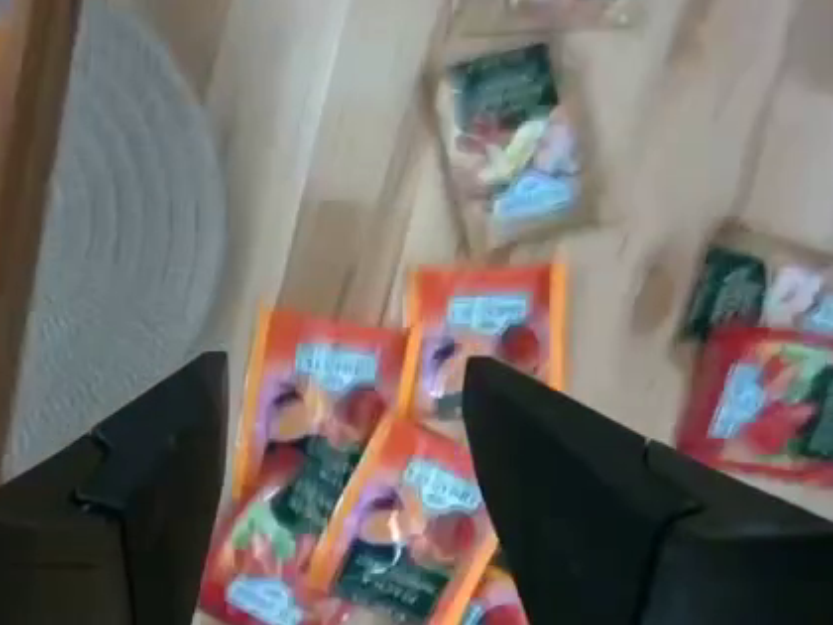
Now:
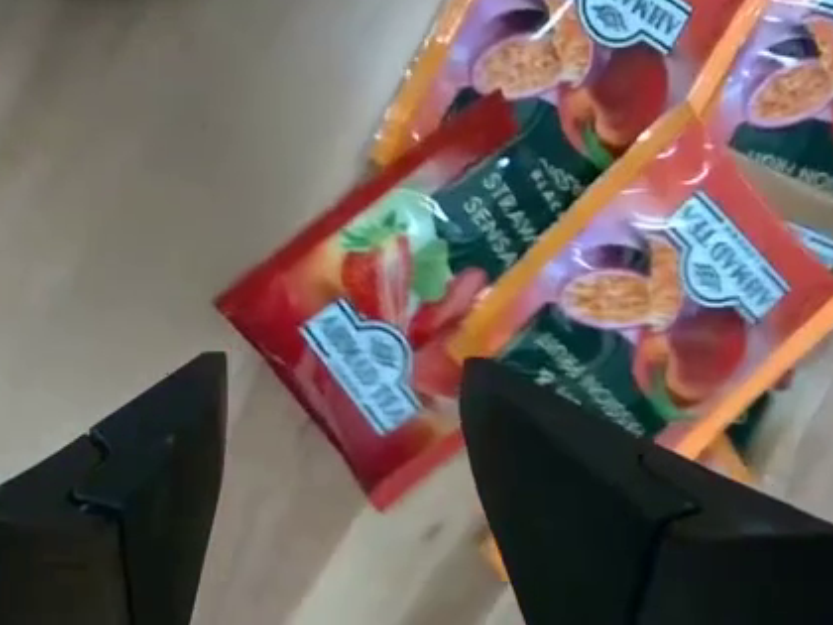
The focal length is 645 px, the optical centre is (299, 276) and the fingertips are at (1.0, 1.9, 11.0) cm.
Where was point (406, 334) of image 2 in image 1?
[282, 580]
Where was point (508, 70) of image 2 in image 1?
[288, 425]
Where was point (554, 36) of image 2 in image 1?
[306, 401]
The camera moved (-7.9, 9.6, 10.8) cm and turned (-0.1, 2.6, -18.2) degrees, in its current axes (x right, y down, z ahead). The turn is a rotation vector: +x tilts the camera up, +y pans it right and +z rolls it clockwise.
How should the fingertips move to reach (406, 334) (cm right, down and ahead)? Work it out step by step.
Match in image 1: (282, 580)
Lens distortion: small
With the camera's turn undone = (282, 580) rotated by (0.1, -2.6, 18.2) degrees = (159, 555)
Parallax in x = 159 − 406 = -247 px
Pixels from centre = 159 − 299 = -140 px
Depth = (focal length × move right − pixels from centre × move ahead) ÷ parallax = (645 × (-7.9) − (-140) × 10.8) ÷ (-247) = (-5095.5 − (-1512)) ÷ (-247) = -3583.5 ÷ (-247) = 14.5 cm
Right of the camera = (x − centre x) × depth ÷ focal length = (406 − 299) × 14.5 ÷ 645 = 2.4 cm
Down from the camera = (y − centre y) × depth ÷ focal length = (334 − 276) × 14.5 ÷ 645 = 1.3 cm
From the fingertips = (right, down, depth) − fingertips = (2.4, 1.3, 14.5) − (1.0, 1.9, 11.0) = (1.4, -0.6, 3.5) cm
Between the fingers? no
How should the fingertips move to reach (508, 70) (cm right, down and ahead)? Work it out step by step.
Match in image 1: (288, 425)
Lens distortion: small
With the camera's turn undone = (288, 425) rotated by (0.1, -2.6, 18.2) degrees = (213, 409)
Parallax in y = 409 − 70 = 339 px
Pixels from centre = 409 − 276 = 133 px
Depth = (focal length × move down − pixels from centre × move ahead) ÷ parallax = (645 × 9.6 − 133 × 10.8) ÷ 339 = (6192 − 1436.4) ÷ 339 = 4755.6 ÷ 339 = 14.0 cm
Right of the camera = (x − centre x) × depth ÷ focal length = (508 − 299) × 14.0 ÷ 645 = 4.5 cm
Down from the camera = (y − centre y) × depth ÷ focal length = (70 − 276) × 14.0 ÷ 645 = -4.5 cm
From the fingertips = (right, down, depth) − fingertips = (4.5, -4.5, 14.0) − (1.0, 1.9, 11.0) = (3.5, -6.4, 3.0) cm
Between the fingers? no
